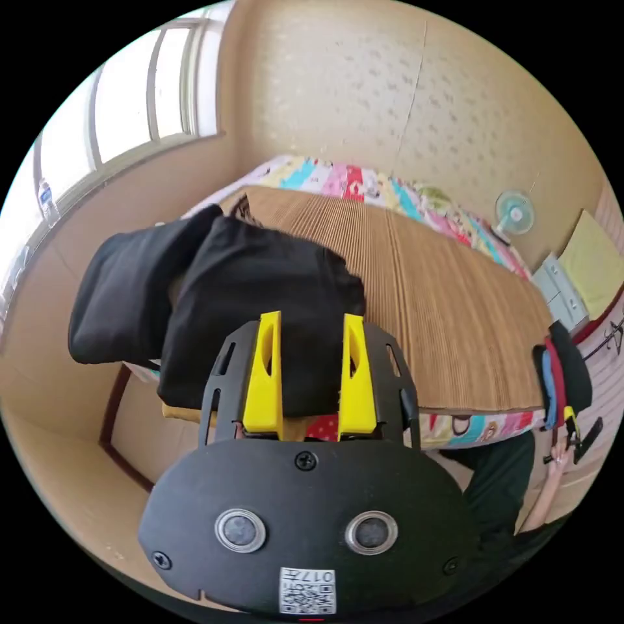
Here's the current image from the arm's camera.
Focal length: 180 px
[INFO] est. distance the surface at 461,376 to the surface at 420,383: 6in
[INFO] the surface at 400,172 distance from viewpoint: 44in
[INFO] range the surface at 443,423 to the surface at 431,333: 9in
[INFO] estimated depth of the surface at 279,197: 30in
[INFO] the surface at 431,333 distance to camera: 17in
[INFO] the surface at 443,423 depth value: 13in
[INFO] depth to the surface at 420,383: 14in
